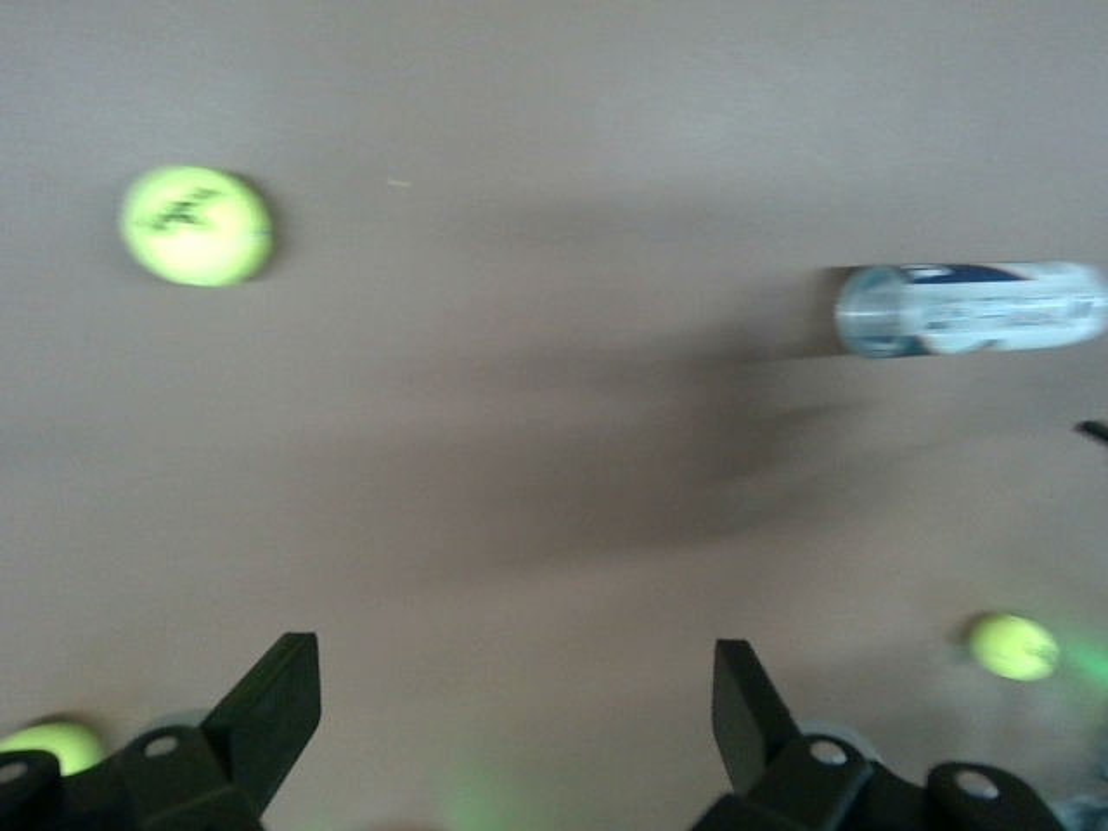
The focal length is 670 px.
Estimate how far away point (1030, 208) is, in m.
0.587
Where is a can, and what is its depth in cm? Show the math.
Location: (968, 310)
Endpoints: (969, 265), (971, 350)
Size in the image = √((971 - 969)² + (350 - 265)²) = 85 px
True size ≈ 6.8 cm
Distance from the camera = focal length · true size / size in the image = 670 · 6.8 / 85 = 53.6 cm
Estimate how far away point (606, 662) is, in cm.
63.2
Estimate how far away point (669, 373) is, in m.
0.546
